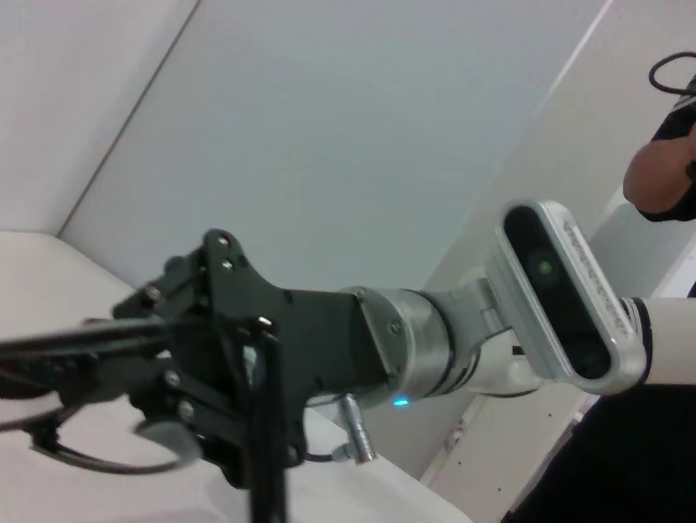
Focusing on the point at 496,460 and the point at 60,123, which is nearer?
the point at 60,123

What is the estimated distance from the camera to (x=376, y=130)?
28.48 inches

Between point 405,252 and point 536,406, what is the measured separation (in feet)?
3.66

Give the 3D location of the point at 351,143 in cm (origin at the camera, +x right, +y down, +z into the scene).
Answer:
(0.4, -12.9, 72.7)

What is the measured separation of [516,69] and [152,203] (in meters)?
0.42

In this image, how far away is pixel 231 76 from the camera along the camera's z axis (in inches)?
28.98

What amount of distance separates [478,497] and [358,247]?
3.915ft

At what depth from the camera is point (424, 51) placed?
71.4cm

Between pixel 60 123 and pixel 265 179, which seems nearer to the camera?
pixel 60 123

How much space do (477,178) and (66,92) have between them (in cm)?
41.9

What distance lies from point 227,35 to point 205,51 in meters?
0.03

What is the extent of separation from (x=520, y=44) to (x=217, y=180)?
0.36m

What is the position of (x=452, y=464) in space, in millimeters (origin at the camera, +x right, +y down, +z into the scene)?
(271, 529, 1736)

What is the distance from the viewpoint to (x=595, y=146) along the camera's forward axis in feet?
5.26

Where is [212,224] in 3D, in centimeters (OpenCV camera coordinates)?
(-15.3, -4.2, 74.8)

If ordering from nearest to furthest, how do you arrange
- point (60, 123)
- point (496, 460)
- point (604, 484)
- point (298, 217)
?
point (60, 123)
point (298, 217)
point (604, 484)
point (496, 460)

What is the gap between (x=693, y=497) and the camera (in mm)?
857

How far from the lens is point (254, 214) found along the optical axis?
2.435 feet

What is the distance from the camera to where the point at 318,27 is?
28.46 inches

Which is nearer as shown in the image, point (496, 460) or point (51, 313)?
point (51, 313)

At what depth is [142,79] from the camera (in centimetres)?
72.8

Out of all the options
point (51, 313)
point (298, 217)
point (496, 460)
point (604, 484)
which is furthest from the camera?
point (496, 460)

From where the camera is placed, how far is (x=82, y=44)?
0.60m
